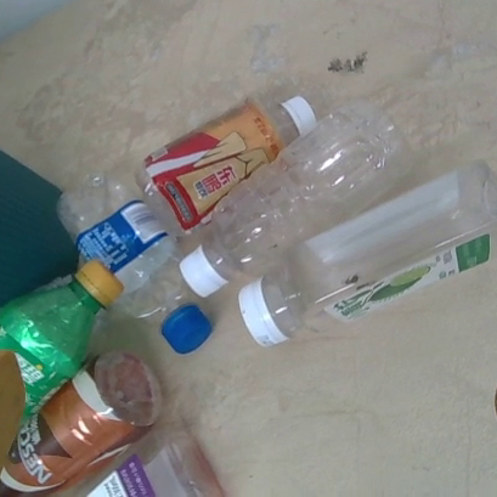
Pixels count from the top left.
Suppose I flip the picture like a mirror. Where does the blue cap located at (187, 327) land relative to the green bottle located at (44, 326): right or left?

Left.

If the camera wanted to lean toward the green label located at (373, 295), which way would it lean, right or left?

Right.

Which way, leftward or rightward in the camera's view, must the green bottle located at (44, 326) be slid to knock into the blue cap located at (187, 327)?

Rightward.

